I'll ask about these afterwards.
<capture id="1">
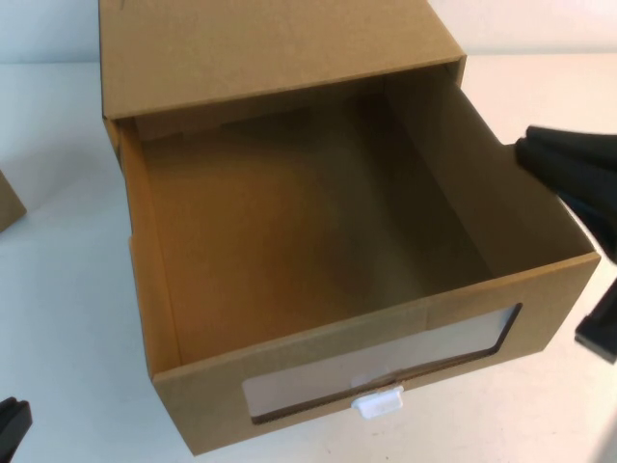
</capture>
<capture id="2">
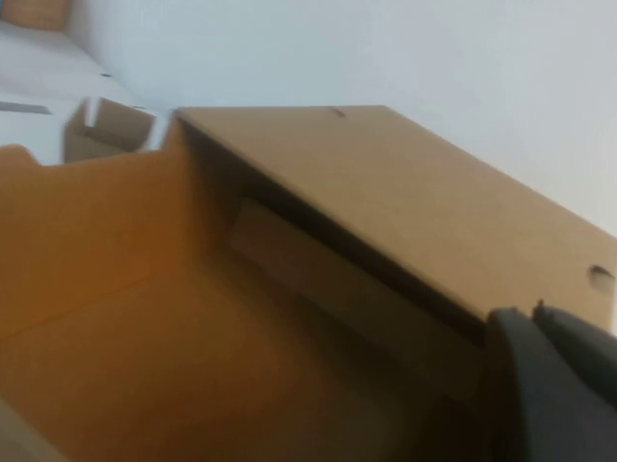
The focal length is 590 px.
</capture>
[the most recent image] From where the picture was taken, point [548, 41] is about 585 mm away.
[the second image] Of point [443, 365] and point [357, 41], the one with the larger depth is point [357, 41].
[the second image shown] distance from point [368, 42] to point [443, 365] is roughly 412 mm
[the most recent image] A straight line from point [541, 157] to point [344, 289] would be 270 mm long.
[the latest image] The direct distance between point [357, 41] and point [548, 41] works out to 219 mm.
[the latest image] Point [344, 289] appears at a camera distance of 485 mm.
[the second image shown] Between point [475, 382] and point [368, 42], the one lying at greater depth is point [368, 42].
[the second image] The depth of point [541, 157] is 606 mm.
